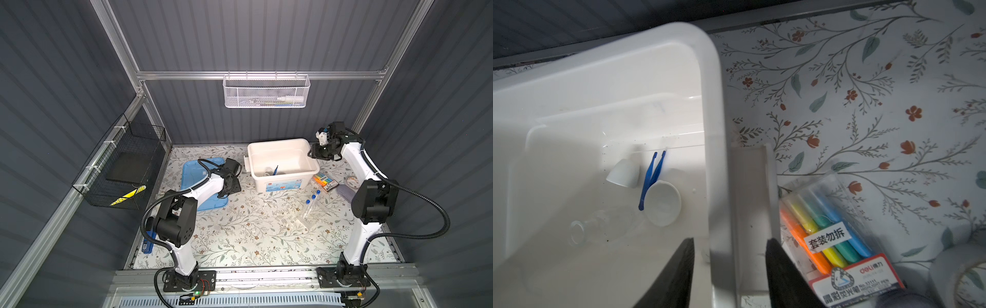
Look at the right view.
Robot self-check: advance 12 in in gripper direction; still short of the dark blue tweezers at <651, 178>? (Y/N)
N
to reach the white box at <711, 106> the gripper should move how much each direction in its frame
left: 0.4 in, up: 2.5 in, forward: 1.3 in
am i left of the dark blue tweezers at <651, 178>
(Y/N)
N
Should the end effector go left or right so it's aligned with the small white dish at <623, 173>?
left
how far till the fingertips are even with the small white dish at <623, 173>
approx. 7.8 in
